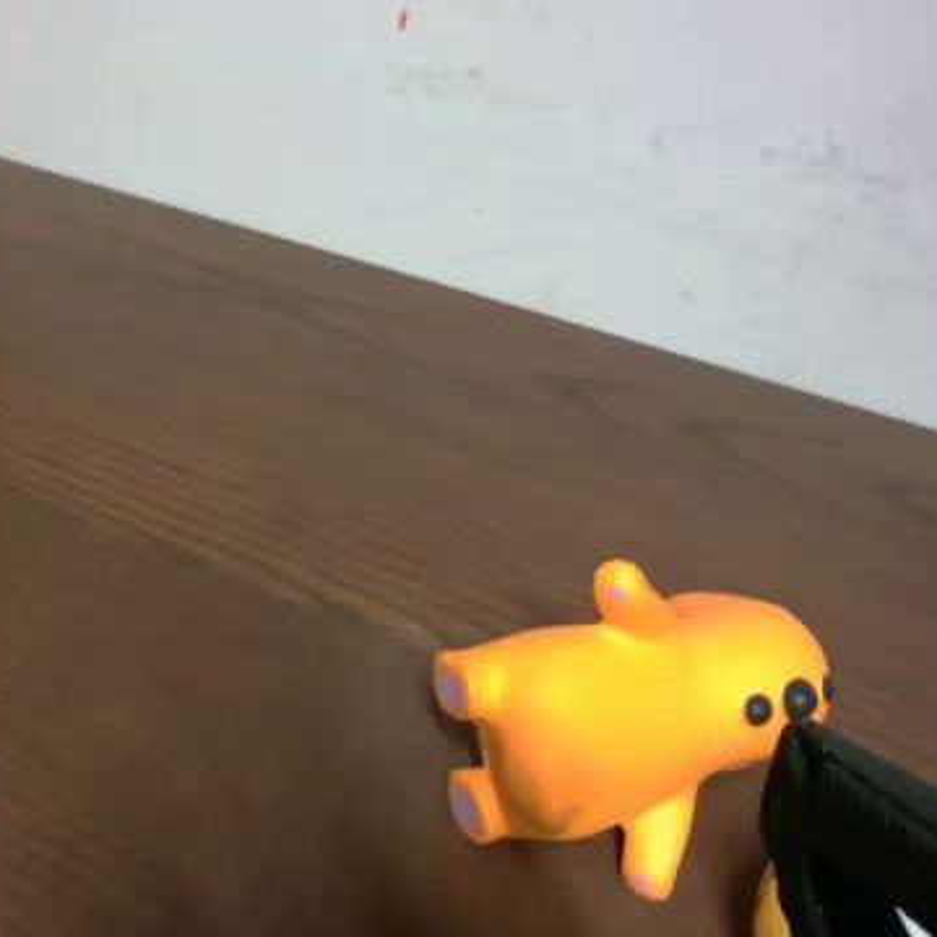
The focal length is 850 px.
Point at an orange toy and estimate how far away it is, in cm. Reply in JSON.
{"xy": [631, 704], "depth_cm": 24.5}
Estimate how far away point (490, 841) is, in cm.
27.1
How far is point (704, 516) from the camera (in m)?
0.440
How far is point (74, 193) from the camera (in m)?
0.657
